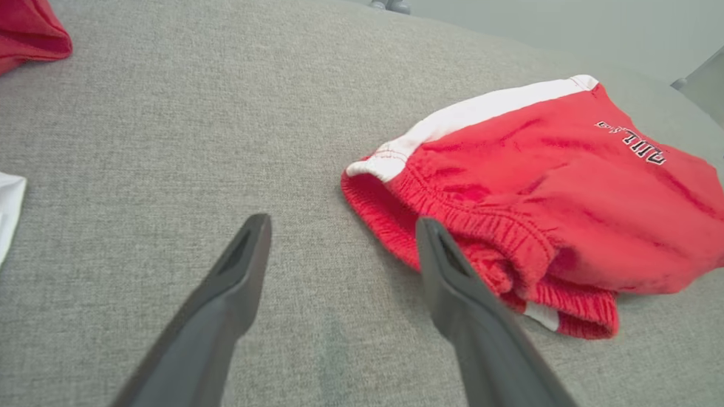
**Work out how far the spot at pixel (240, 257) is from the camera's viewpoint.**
Roughly 8 cm.

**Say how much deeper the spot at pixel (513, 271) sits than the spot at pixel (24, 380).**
Roughly 5 cm.

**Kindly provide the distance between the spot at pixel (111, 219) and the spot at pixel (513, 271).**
Roughly 16 cm.

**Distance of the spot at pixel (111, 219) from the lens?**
Roughly 13 cm.

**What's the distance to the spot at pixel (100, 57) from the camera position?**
Roughly 18 cm.

